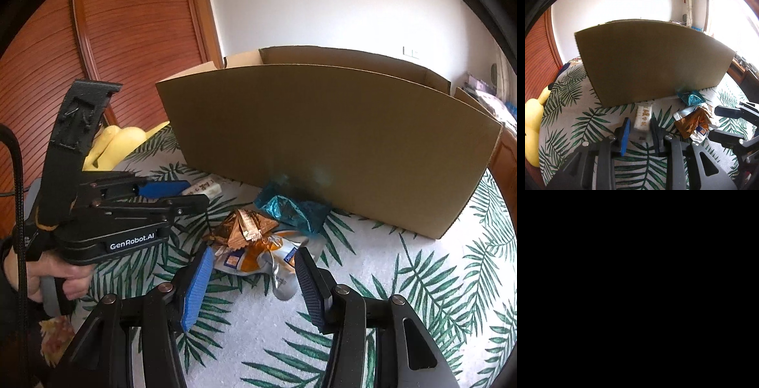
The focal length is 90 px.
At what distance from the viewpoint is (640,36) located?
0.068 meters

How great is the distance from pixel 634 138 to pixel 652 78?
0.084 m

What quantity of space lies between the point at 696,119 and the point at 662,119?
0.052m

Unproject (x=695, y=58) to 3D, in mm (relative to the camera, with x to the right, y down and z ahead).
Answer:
(75, -54, 100)

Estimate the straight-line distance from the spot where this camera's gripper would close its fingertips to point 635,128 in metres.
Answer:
0.023

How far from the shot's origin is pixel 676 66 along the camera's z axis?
10.6 cm

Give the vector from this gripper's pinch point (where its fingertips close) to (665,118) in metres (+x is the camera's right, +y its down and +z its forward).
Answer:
(0.038, -0.002, 0.004)

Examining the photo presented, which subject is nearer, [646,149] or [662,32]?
[662,32]

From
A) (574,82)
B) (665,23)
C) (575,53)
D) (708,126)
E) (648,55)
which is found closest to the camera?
(665,23)

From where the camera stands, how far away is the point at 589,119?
127 mm

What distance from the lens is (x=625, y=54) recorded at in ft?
0.261

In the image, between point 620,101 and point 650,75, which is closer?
point 650,75

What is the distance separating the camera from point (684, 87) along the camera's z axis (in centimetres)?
15.0

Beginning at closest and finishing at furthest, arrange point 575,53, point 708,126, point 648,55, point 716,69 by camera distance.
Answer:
1. point 648,55
2. point 708,126
3. point 716,69
4. point 575,53

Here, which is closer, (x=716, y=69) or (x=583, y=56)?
(x=583, y=56)

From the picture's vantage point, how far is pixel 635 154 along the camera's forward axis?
9.8 cm

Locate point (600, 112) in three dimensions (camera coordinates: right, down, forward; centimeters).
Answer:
(-6.7, 2.5, 13.7)

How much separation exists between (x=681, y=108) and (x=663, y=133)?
0.079m

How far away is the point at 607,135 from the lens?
0.370 ft

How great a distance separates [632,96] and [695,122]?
0.324 ft

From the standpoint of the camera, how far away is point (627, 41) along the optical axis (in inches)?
2.72

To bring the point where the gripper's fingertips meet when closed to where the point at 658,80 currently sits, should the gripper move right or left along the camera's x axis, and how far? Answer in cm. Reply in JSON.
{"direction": "right", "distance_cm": 2.3}

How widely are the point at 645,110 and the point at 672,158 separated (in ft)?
0.265

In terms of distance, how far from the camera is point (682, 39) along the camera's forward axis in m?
0.076

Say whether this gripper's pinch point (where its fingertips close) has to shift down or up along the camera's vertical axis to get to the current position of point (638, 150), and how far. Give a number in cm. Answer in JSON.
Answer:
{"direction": "down", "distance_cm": 3.4}

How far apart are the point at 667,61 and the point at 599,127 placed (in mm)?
131

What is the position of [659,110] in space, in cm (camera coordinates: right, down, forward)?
(3.0, 2.2, 14.3)
